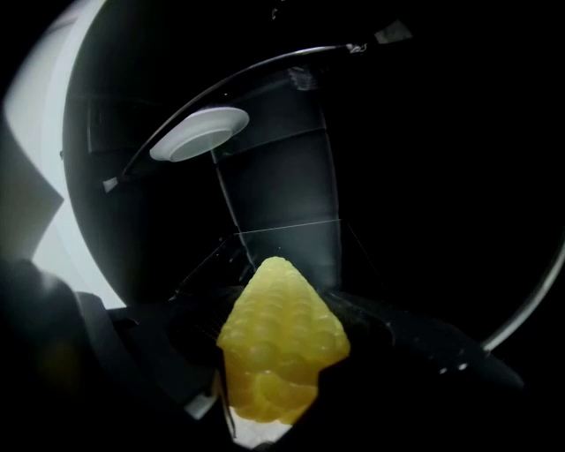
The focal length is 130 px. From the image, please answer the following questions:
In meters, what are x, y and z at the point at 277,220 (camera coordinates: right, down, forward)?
(-0.014, -0.010, 0.335)

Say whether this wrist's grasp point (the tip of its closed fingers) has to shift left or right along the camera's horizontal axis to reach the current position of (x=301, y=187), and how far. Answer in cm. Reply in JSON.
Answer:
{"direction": "right", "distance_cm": 4.8}

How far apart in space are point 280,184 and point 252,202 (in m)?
0.09

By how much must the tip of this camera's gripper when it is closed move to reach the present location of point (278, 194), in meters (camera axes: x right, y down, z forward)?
(-0.004, -0.123, 0.203)

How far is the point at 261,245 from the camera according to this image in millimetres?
373

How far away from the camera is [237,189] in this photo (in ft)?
1.07

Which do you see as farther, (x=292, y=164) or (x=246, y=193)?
(x=246, y=193)

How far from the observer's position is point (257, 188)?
1.031 feet

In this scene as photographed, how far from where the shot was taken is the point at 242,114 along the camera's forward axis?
147mm

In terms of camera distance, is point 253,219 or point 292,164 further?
point 253,219

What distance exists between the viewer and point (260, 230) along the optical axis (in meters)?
0.36

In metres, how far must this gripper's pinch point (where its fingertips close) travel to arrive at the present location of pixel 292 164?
0.25

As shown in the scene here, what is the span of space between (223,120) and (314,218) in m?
0.26

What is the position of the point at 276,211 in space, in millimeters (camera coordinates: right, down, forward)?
(-16, -31, 327)

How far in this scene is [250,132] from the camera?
0.26m

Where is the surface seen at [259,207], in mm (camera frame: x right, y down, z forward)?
(-59, -41, 333)

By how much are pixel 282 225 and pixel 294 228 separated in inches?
1.18

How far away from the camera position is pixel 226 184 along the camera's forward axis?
32.9 cm

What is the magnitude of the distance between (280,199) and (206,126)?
0.21 meters

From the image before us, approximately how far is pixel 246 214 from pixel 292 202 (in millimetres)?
128

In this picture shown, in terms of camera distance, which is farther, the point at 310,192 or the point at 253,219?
the point at 253,219

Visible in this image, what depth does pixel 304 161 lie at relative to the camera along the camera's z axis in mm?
267

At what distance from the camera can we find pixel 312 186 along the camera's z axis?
0.28 m

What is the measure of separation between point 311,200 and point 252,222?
16.2 centimetres
